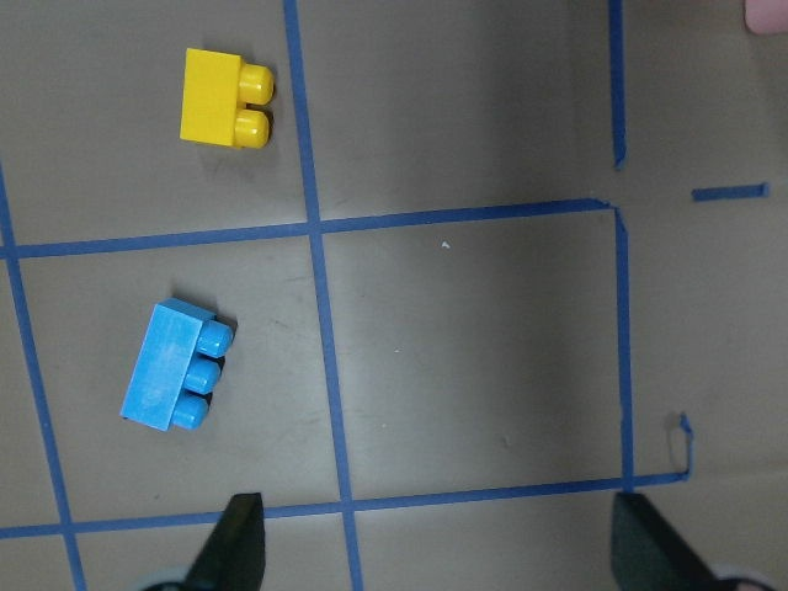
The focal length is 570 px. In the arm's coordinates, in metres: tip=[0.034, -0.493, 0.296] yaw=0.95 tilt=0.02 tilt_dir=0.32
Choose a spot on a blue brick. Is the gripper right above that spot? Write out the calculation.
Blue brick: at (176, 369)
Where the gripper would land: (409, 322)
Gap right in the image ≈ -0.178 m
Gap up in the image ≈ -0.028 m
Image right, in the arm's axes = (cos(yaw), sin(yaw)) = (cos(0.95), sin(0.95)) = (0.582, 0.813)
Image up, in the arm's axes = (-sin(yaw), cos(yaw)) = (-0.813, 0.582)
Move = gap right × image right + gap up × image up = -0.178 × (0.582, 0.813) + (-0.028) × (-0.813, 0.582) = (-0.081, -0.161) m
Target = tip + move = (0.034, -0.493) + (-0.081, -0.161) = (-0.047, -0.654) m
Distance to move = √((-0.081)² + (-0.161)²) = 0.180 m
Lined up (within 0.02 m)? 0.180 ≥ 0.02, so no
